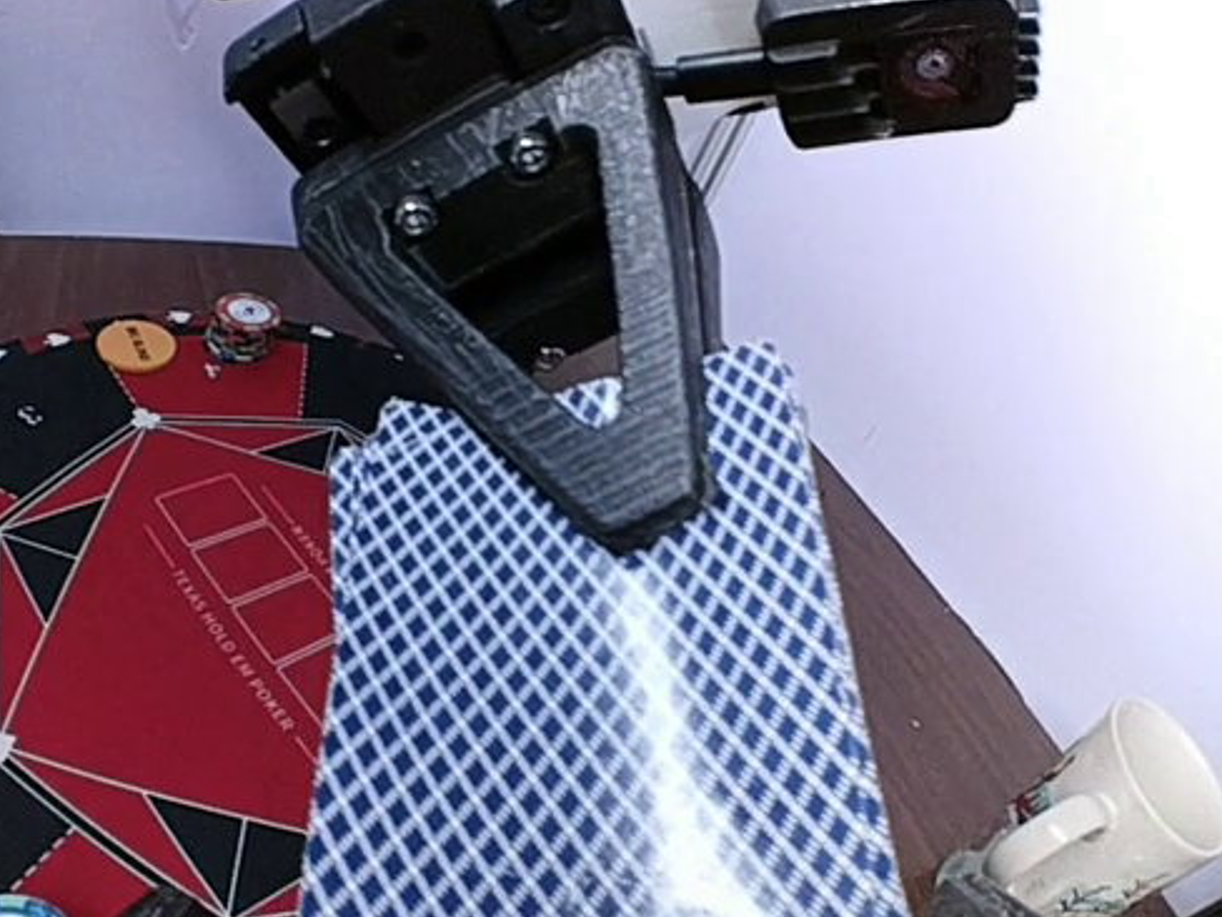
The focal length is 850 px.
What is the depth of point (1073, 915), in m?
0.310
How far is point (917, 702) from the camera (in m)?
0.497
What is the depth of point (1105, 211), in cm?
49.5
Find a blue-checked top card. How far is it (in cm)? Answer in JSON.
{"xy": [597, 790], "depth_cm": 8.8}
